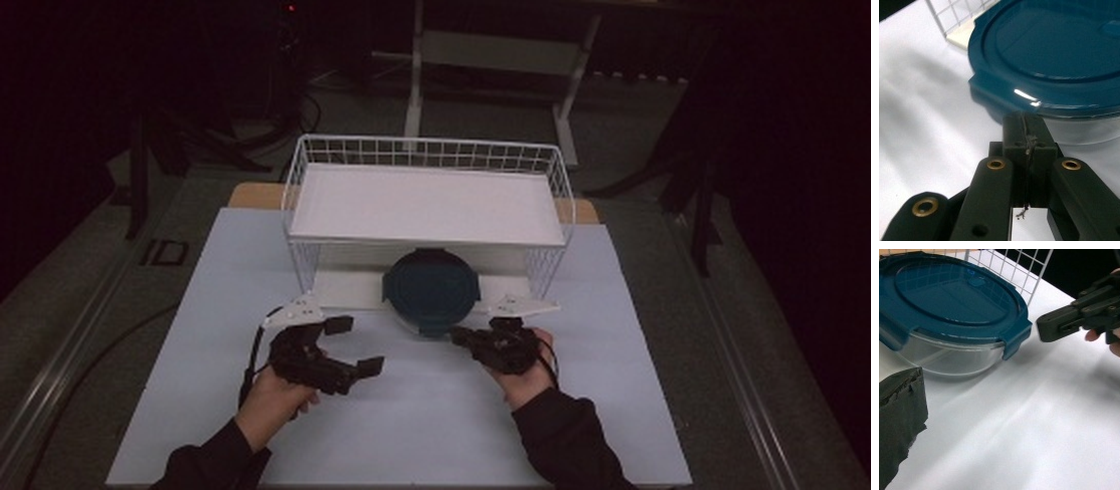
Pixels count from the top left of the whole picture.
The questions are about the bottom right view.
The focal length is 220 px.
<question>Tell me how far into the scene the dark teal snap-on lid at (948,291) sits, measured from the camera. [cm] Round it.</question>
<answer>21</answer>
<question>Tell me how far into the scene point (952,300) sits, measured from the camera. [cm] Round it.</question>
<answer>21</answer>
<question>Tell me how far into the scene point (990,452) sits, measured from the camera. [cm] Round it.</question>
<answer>20</answer>
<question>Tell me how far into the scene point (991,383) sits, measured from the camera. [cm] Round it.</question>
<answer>26</answer>
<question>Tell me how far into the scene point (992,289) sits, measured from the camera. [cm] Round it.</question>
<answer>24</answer>
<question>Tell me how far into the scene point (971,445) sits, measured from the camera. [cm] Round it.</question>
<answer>20</answer>
